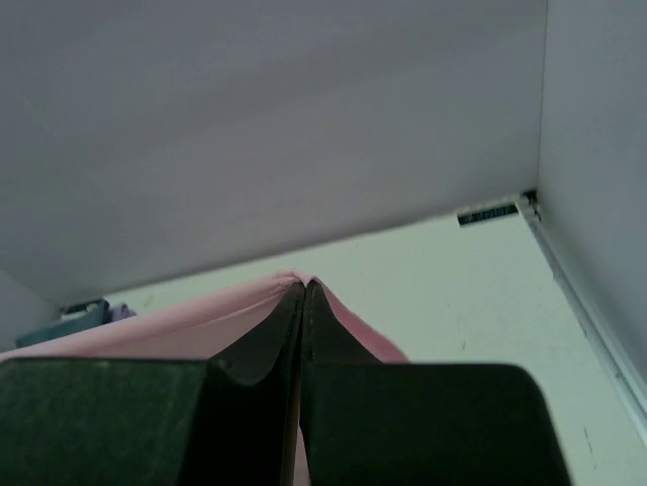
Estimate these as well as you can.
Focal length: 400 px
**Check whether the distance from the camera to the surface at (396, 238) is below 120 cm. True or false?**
True.

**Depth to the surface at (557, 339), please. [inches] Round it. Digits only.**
22

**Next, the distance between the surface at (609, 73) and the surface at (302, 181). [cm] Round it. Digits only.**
49

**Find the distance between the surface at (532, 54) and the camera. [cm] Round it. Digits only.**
60

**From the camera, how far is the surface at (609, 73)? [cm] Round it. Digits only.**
45

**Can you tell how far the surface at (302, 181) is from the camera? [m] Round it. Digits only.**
0.76

